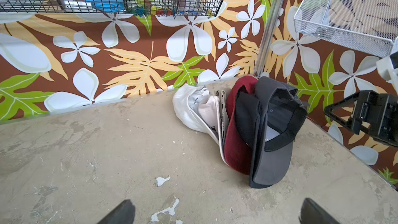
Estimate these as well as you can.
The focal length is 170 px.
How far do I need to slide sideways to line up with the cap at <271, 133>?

0.143m right

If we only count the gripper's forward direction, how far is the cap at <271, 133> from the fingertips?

0.327m

